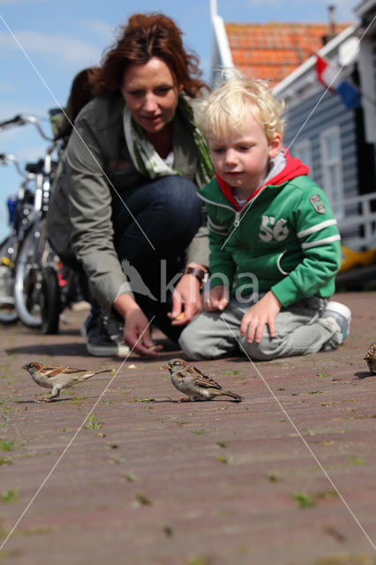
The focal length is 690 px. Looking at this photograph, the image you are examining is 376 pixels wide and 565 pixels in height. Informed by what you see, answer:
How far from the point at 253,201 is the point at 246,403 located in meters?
1.65

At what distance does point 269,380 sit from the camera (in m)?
3.46

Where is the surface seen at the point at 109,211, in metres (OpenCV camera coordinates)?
(-0.57, -0.51, 4.98)

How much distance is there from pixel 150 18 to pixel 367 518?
13.7 ft

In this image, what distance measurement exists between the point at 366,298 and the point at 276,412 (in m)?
7.09

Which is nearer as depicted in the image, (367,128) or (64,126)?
(64,126)

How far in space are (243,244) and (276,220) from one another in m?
0.41

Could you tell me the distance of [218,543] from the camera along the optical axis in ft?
4.45

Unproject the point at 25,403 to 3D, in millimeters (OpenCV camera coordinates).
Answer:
(-770, 570, 3268)

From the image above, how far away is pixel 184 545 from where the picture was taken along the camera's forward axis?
4.43 ft

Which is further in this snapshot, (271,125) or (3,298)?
(3,298)

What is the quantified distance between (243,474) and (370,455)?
15.2 inches

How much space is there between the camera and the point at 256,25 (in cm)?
2439

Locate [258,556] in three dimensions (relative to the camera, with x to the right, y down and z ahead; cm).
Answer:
(13, 51, 129)

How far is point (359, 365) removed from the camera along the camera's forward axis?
367 centimetres

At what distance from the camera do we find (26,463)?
2082 millimetres

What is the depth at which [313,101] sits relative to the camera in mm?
18953

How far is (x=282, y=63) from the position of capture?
22.6 meters

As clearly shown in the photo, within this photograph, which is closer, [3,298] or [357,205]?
[3,298]

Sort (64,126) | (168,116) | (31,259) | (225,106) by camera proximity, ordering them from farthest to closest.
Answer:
(31,259) → (64,126) → (168,116) → (225,106)

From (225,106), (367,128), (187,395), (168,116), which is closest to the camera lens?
(187,395)

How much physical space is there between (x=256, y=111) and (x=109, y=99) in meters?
1.39

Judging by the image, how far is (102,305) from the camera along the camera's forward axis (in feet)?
15.6
